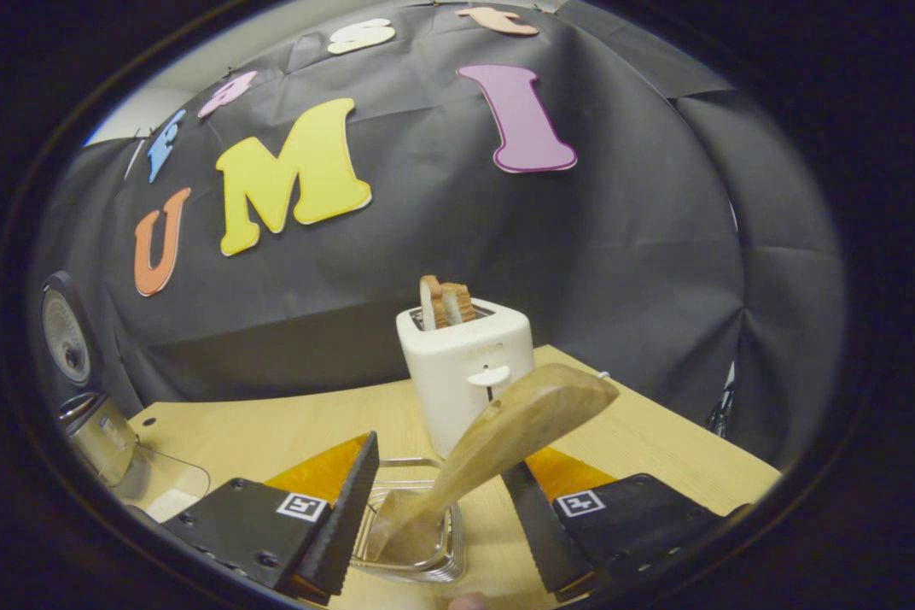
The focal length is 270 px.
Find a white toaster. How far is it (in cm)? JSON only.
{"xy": [467, 367], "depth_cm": 23.9}
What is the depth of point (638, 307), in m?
0.450
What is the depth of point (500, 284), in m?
0.470
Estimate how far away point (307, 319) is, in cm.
46.0
